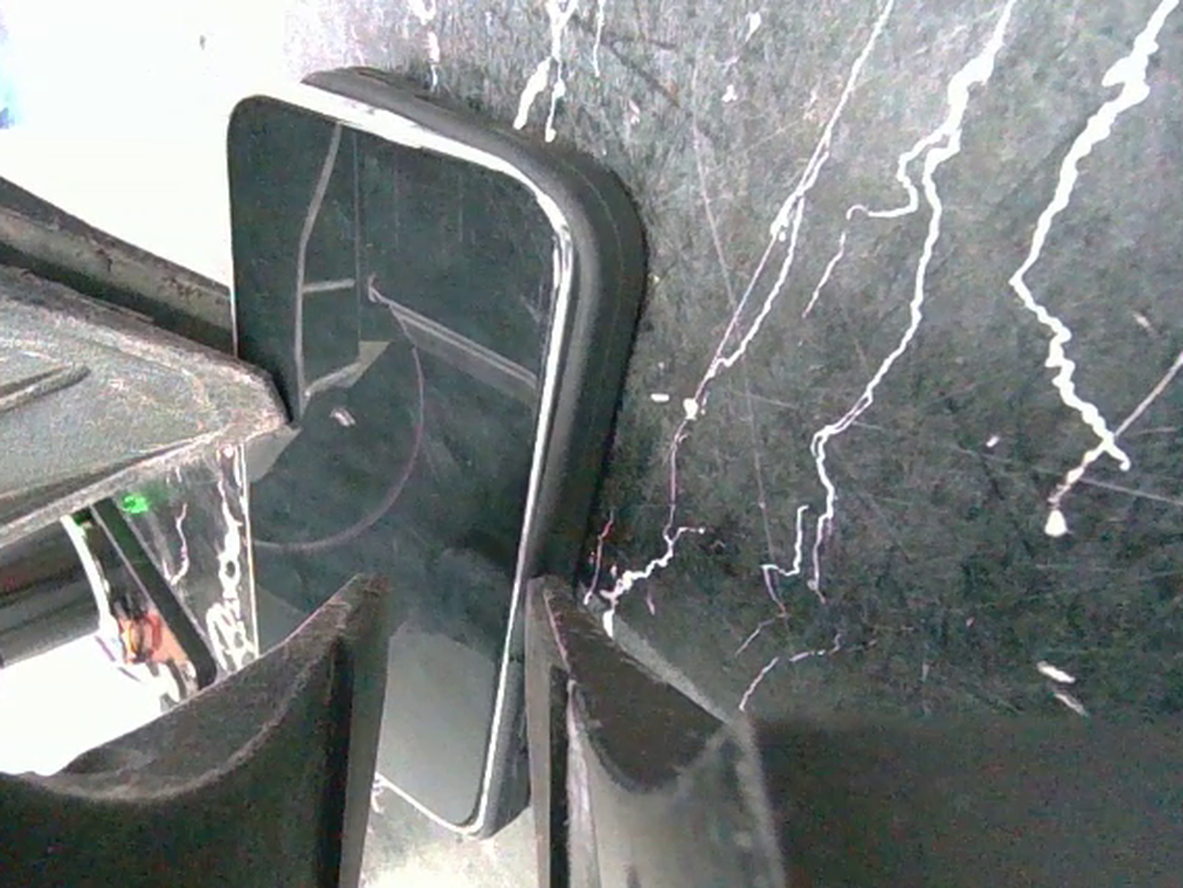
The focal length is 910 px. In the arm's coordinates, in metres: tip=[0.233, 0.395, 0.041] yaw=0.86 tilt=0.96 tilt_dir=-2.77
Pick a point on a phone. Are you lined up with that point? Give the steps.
Phone: pixel (440, 240)
Spot straight below the gripper: (493, 573)
Gap right in the image ≈ -0.010 m
Gap up in the image ≈ 0.055 m
Image right, in the arm's axes = (cos(yaw), sin(yaw)) = (cos(0.86), sin(0.86)) = (0.652, 0.758)
Image up, in the arm's axes = (-sin(yaw), cos(yaw)) = (-0.758, 0.652)
Move = gap right · image right + gap up · image up = -0.010 · (0.652, 0.758) + 0.055 · (-0.758, 0.652) = (-0.048, 0.028) m
Goal = tip + move = (0.233, 0.395) + (-0.048, 0.028) = (0.185, 0.423) m
Length of the move = √((-0.048)² + 0.028²) = 0.056 m
Lined up (within 0.02 m)? 0.056 ≥ 0.02, so no
